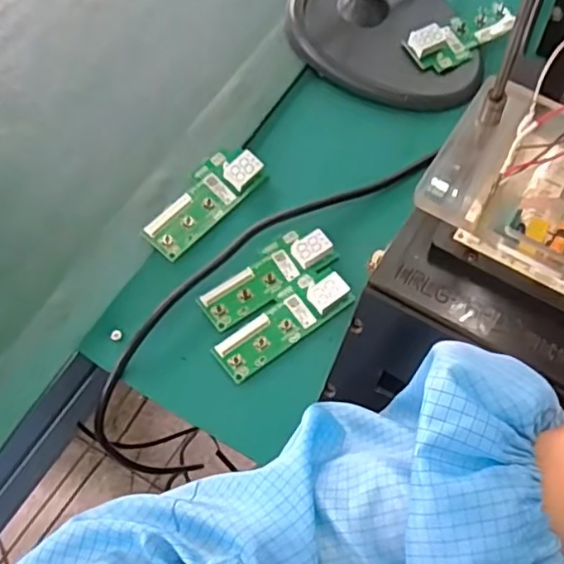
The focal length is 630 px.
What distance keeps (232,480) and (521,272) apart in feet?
0.623

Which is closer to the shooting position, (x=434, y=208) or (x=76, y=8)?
(x=434, y=208)

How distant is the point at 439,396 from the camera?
0.234 meters

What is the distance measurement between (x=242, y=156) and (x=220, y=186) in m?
0.027

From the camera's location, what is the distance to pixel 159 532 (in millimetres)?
270

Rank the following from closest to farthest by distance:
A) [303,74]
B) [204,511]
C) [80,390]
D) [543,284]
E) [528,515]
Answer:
1. [528,515]
2. [204,511]
3. [543,284]
4. [80,390]
5. [303,74]

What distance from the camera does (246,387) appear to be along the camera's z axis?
413 mm

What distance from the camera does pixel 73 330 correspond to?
17.23 inches

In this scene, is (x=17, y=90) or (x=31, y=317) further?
(x=17, y=90)

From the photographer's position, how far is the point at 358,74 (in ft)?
1.741

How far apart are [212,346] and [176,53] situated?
26.2 cm

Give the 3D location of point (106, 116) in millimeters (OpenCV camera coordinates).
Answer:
(-132, -122, 531)

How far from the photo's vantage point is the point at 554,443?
23.9 centimetres

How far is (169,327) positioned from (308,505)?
0.647 feet

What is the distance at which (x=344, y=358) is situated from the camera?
1.205 feet

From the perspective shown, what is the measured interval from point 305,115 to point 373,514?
13.74 inches

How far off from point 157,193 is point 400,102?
0.669 feet

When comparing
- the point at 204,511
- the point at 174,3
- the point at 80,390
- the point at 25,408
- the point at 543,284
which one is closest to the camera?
the point at 204,511

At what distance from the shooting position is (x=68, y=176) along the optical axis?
1.649 feet

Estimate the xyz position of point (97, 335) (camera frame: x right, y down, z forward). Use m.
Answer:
(-0.122, 0.039, 0.436)

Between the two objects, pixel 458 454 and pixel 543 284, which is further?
pixel 543 284

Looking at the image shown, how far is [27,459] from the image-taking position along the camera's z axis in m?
0.431

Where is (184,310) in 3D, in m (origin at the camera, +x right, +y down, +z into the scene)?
(-0.064, 0.022, 0.435)
